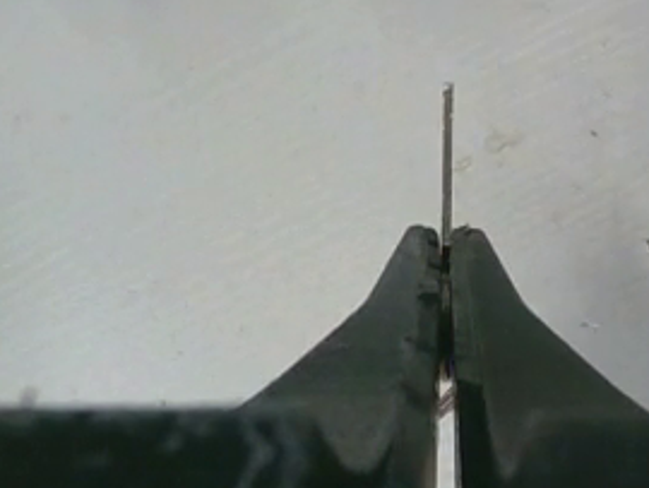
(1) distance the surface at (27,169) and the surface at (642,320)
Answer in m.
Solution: approximately 0.217 meters
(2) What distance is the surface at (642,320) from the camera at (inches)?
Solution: approximately 9.9 inches
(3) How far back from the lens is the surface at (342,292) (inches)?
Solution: approximately 11.4 inches
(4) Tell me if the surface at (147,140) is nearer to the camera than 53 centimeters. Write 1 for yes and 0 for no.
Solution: 1
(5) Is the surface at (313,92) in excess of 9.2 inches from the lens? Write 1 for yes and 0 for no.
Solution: 1
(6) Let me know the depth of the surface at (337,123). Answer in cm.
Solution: approximately 29.3 centimeters
